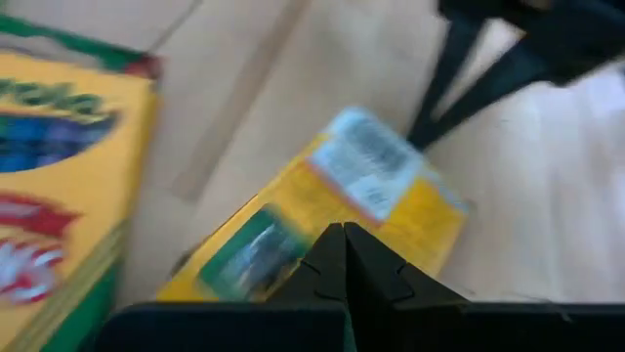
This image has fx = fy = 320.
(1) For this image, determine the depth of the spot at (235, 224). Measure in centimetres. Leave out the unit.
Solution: 10.3
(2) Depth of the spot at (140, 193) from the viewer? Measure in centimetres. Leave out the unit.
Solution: 10.2
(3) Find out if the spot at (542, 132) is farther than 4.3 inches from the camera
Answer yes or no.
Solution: Yes
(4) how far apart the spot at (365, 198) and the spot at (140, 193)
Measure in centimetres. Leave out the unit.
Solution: 7.8
